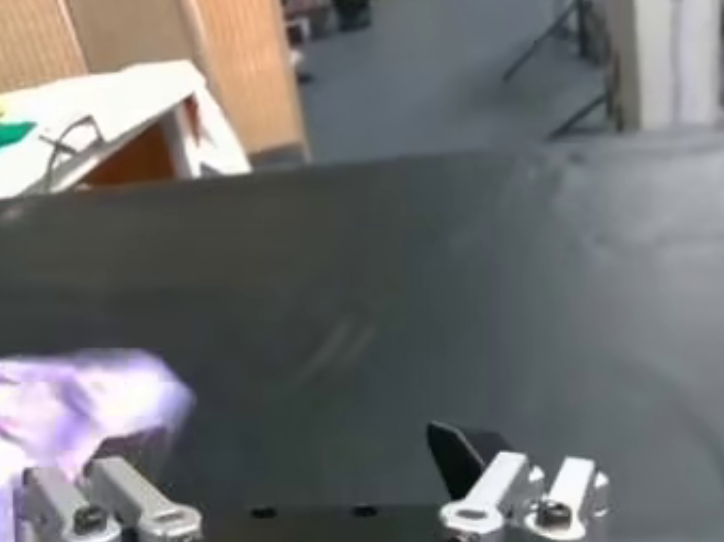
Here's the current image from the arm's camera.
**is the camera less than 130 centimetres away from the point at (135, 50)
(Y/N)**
N

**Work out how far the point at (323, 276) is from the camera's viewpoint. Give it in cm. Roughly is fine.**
49 centimetres

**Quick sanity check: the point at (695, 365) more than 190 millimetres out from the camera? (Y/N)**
Y

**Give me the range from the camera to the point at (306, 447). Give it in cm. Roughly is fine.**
35 centimetres

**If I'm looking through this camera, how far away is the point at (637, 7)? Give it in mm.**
1168 millimetres

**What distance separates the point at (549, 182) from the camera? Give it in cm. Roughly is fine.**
53 centimetres

